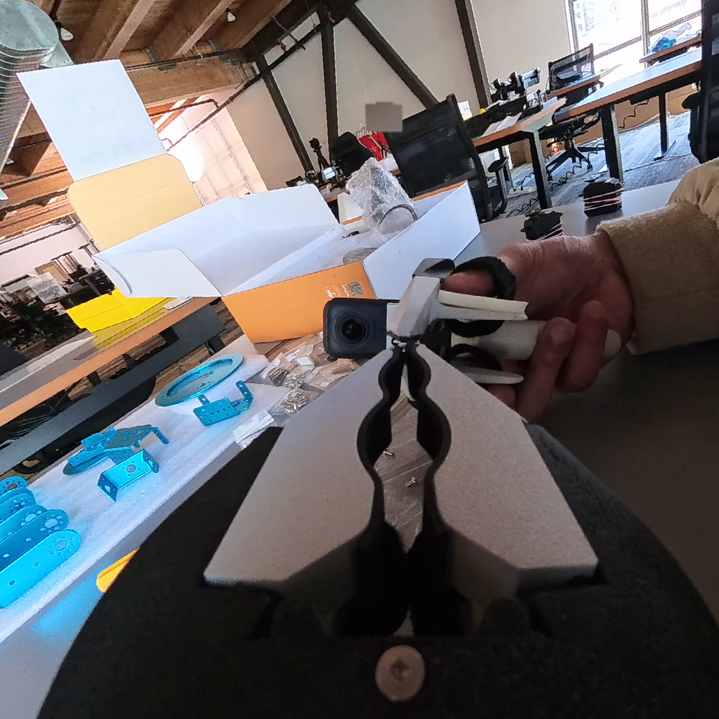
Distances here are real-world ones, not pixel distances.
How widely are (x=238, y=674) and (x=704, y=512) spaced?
0.685ft

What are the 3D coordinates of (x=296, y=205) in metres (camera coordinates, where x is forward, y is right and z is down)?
(0.908, -0.119, -0.314)

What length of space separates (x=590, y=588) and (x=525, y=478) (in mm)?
23

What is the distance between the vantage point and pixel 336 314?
0.31m

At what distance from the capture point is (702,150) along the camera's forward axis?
170.2cm

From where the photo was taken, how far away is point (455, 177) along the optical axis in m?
2.31

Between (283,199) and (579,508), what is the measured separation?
0.94 meters

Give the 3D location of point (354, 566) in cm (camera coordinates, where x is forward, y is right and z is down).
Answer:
(6.7, 0.0, 3.5)

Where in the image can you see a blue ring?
(198, 377)

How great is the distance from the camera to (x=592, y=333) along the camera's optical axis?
8.64 inches

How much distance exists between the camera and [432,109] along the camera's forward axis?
6.926ft

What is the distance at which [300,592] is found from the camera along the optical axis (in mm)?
62

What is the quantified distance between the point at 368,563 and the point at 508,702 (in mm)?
33

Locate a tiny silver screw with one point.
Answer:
(401, 346)

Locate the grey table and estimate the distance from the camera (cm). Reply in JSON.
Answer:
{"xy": [689, 454], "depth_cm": 19.0}

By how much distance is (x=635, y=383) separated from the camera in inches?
9.79

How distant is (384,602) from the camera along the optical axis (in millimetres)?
196
